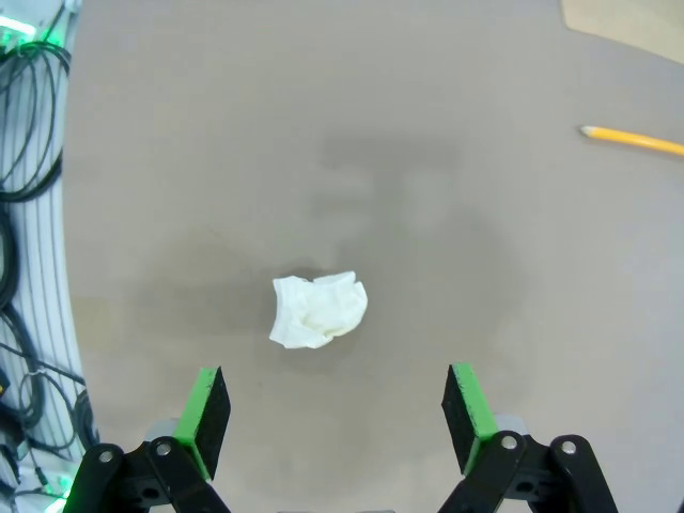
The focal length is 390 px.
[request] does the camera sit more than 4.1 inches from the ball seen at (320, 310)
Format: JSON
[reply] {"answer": true}
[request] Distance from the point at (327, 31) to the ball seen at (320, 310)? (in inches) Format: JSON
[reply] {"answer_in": 6.8}
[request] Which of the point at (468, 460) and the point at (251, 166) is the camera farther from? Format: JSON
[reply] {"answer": "point at (251, 166)"}
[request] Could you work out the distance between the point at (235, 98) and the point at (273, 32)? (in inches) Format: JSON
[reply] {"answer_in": 2.0}
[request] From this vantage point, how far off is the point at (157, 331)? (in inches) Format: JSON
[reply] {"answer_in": 9.8}
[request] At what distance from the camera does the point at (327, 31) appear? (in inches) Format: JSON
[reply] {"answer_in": 8.4}
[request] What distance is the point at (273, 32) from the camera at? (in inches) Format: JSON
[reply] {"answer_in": 8.5}
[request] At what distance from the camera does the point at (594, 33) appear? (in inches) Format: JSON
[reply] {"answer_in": 7.9}
